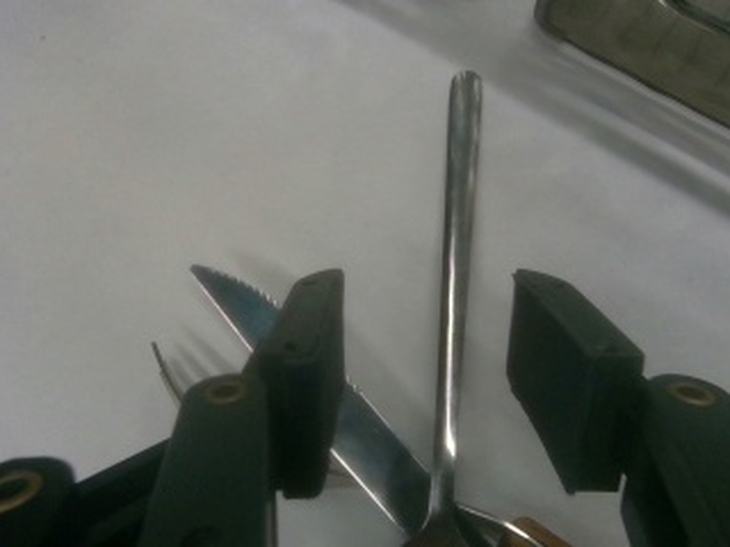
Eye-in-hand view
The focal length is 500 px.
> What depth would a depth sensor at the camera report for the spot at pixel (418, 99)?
16.3 centimetres
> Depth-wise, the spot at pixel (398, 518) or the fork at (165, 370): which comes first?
the spot at pixel (398, 518)
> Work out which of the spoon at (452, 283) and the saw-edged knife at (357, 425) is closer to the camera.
the saw-edged knife
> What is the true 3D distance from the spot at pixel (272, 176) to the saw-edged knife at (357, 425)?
9.0 centimetres
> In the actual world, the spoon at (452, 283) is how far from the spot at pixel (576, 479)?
7.5 centimetres
